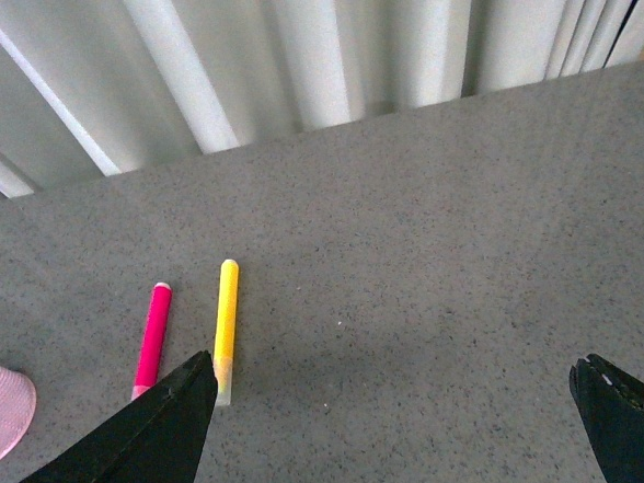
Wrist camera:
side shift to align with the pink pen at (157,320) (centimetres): left 17.5
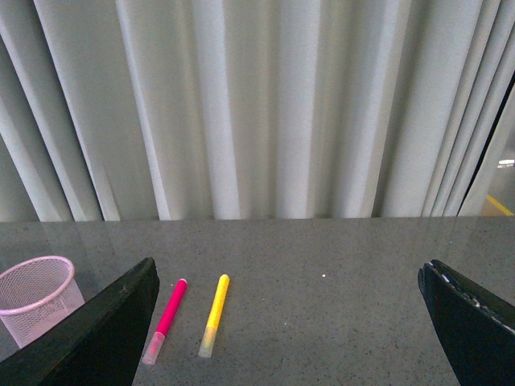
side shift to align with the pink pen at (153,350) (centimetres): left 13.6
